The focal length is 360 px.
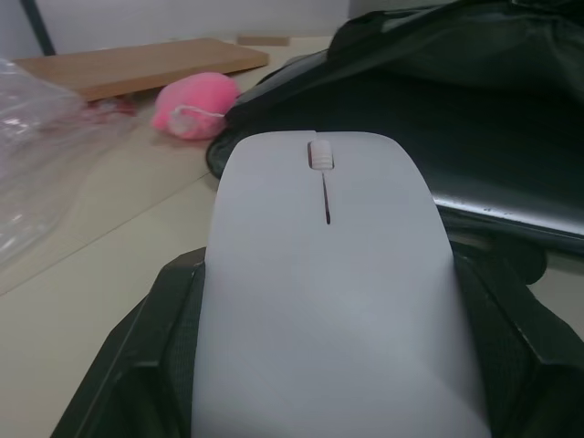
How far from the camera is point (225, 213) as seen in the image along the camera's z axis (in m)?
0.090

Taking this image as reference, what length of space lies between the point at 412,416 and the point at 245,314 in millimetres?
37

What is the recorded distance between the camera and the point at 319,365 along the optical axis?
69 mm

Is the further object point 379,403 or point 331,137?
point 331,137

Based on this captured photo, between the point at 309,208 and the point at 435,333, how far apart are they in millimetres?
40

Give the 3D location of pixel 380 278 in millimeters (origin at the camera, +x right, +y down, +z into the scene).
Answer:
(19, 13, 77)

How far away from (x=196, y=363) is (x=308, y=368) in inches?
0.86

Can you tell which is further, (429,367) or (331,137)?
(331,137)

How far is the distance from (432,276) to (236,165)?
5.9cm

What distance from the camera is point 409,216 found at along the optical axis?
89mm

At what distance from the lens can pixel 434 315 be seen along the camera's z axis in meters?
0.073

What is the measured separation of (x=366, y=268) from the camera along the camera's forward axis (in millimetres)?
79

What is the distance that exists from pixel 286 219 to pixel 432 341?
4.1 cm

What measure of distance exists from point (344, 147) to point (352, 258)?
0.135 feet

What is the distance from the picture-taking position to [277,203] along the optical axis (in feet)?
0.297

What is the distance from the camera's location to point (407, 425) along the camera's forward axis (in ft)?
0.208

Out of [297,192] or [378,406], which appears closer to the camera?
[378,406]

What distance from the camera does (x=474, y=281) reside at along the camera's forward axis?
0.073 m

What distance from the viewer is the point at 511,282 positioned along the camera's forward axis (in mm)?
69

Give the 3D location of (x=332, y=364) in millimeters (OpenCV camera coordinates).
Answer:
(8, 28, 69)

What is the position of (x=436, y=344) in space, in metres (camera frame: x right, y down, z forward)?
(0.029, 0.025, 0.070)
